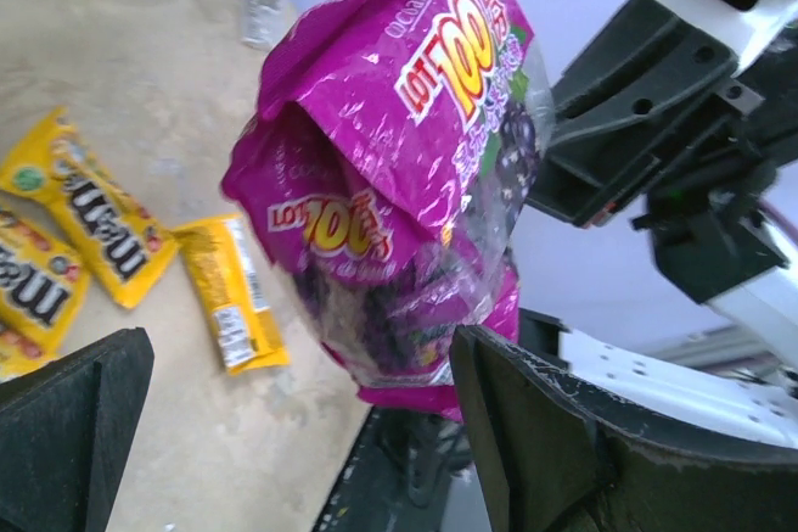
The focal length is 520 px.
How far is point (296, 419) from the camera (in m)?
0.419
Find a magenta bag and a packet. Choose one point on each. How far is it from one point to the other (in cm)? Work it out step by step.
Magenta bag: pixel (387, 151), depth ≈ 13.1 cm
Packet: pixel (54, 173), depth ≈ 30.3 cm
Offset in the image plane ≈ 17.6 cm
Depth offset = 30.3 - 13.1 = 17.2 cm
Total distance = sqrt(offset in the image plane^2 + depth offset^2) = sqrt(17.6^2 + 17.2^2) = 24.6 cm
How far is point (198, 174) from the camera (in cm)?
43.7
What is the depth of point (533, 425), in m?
0.096
